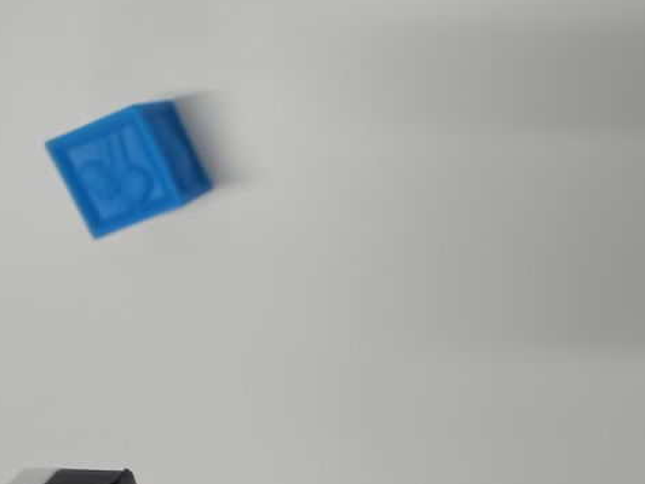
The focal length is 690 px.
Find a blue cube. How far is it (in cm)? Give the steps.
Location: (127, 166)
Endpoints: (70, 192), (191, 140)
Span in the image = sqrt((191 - 70)**2 + (192 - 140)**2) = 132 px
True span ~ 7.1 cm
Depth = focal length * true span / span in the image = 690 * 7.1 / 132 = 37.1 cm
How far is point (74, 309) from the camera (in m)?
0.436
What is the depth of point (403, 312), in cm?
43.3
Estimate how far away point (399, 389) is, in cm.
45.0
